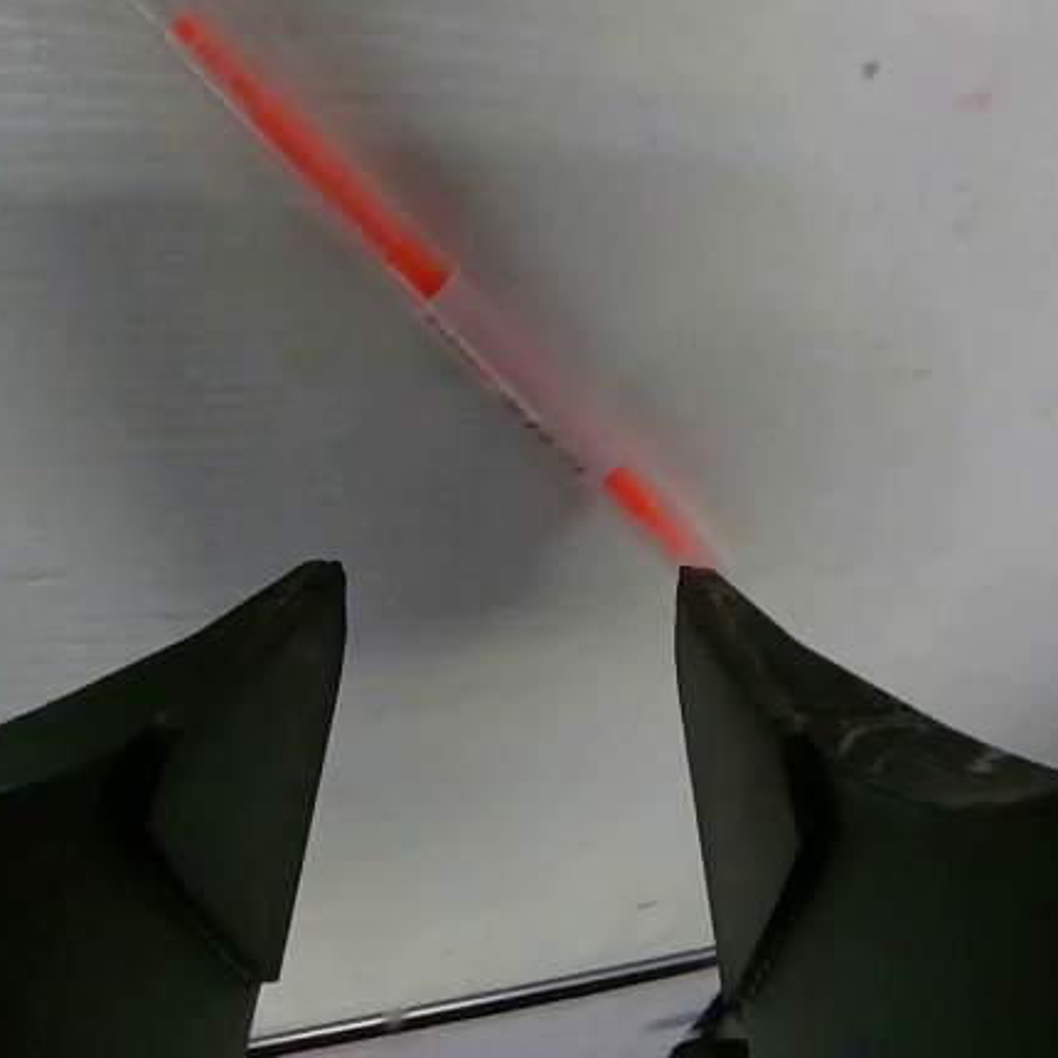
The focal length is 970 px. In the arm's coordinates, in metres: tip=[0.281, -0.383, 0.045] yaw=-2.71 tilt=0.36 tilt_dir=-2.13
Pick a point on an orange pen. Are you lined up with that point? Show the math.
Orange pen: at (210, 35)
Going straight down, the gripper lands at: (461, 471)
Gap right in the image ≈ -0.028 m
Gap up in the image ≈ 0.076 m
Image right, in the arm's axes = (cos(yaw), sin(yaw)) = (cos(-2.71), sin(-2.71)) = (-0.908, -0.418)
Image up, in the arm's axes = (-sin(yaw), cos(yaw)) = (0.418, -0.908)
Move = gap right × image right + gap up × image up = -0.028 × (-0.908, -0.418) + 0.076 × (0.418, -0.908) = (0.057, -0.057) m
Target = tip + move = (0.281, -0.383) + (0.057, -0.057) = (0.338, -0.440) m
Distance to move = √(0.057² + (-0.057)²) = 0.081 m
Lined up (within 0.02 m)? 0.081 ≥ 0.02, so no
